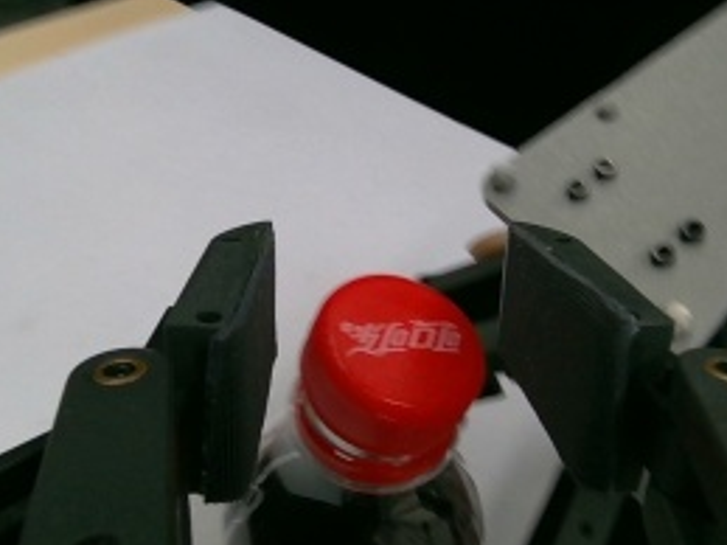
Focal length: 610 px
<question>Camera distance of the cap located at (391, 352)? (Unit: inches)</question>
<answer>About 4.2 inches from the camera.</answer>
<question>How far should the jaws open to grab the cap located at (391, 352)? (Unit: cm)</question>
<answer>Best guess: 3.0 centimetres.</answer>
